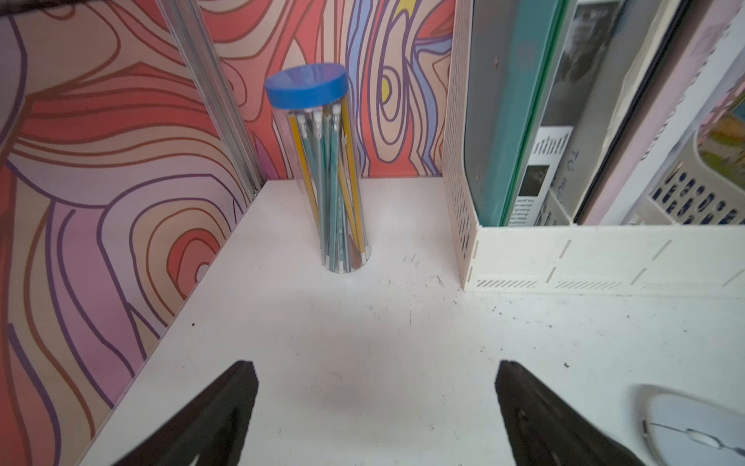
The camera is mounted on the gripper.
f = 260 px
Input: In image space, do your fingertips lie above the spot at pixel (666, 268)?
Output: No.
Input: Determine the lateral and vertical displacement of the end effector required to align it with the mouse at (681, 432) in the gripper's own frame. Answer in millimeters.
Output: Aligning the claw with the mouse at (681, 432) in the gripper frame takes 215 mm right and 112 mm down.
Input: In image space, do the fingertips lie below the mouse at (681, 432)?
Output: No.
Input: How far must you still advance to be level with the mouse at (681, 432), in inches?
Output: The mouse at (681, 432): 1.5 in.
